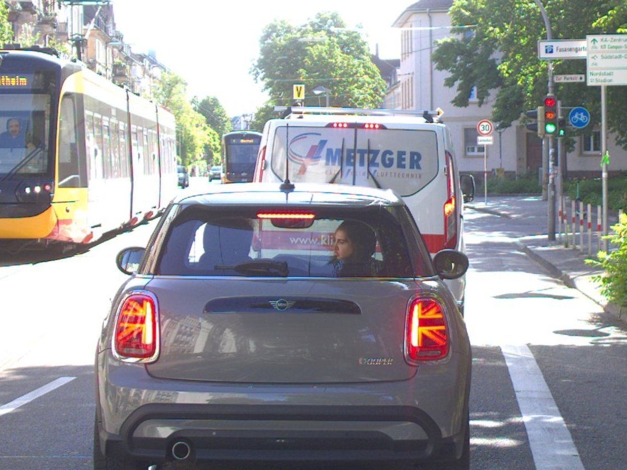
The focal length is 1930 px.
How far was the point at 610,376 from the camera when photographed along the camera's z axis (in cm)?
1494

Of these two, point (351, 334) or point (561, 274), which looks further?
point (561, 274)

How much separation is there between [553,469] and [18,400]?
415 centimetres

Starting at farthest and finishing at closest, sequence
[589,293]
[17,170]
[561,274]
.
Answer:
[17,170] → [561,274] → [589,293]

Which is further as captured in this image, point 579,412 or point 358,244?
point 579,412

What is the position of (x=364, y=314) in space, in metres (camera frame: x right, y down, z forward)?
(0.22, 0.34, 8.43)

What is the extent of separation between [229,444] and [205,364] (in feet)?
1.18

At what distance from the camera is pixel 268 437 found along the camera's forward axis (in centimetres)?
819

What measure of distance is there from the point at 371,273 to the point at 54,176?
77.0ft

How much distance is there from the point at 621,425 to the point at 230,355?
431cm

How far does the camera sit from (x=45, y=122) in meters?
33.3

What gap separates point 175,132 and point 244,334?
4758 centimetres

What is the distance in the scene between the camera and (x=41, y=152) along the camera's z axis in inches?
1258

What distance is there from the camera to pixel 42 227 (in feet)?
103

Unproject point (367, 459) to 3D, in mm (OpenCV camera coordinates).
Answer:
(230, 953, 8278)

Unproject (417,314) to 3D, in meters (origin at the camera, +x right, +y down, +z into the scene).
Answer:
(0.45, 0.34, 8.35)

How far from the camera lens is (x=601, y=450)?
10.8m

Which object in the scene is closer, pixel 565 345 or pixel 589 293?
pixel 565 345

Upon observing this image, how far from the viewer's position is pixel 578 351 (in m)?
16.9

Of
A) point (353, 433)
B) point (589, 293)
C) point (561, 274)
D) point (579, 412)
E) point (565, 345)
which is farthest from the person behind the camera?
point (561, 274)

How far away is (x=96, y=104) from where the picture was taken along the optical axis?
33129 mm

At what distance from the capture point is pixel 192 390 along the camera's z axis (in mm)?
8341

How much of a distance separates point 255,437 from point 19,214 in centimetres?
2356
